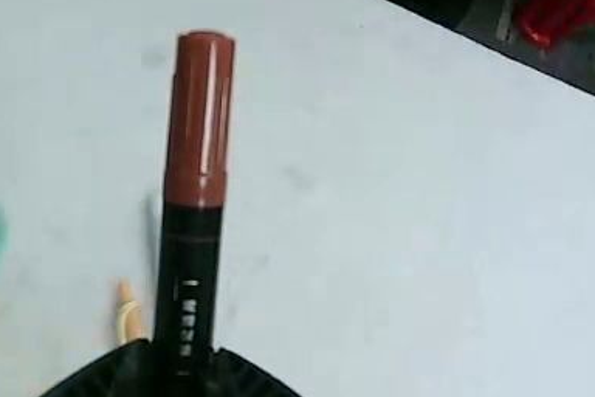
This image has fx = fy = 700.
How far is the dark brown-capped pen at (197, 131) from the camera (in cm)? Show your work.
True span ≈ 3.1 cm
Opposite edges: (193, 207), (204, 32)
Span in pixels = sqrt((204 - 193)^2 + (207 - 32)^2) = 175 px
Distance from the camera = focal length * true span / span in pixels = 700 * 3.1 / 175 = 12.4 cm
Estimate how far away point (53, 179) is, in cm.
37.0
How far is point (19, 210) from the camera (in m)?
0.36
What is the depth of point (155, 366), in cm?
13.2
